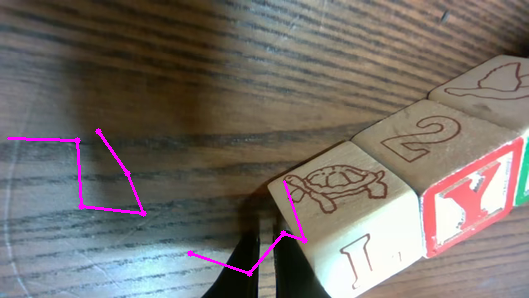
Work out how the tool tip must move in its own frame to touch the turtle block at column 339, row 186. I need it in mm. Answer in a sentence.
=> The displacement from the fingertips to the turtle block at column 339, row 186 in the end-effector frame is 22 millimeters right, 29 millimeters up and 6 millimeters back.
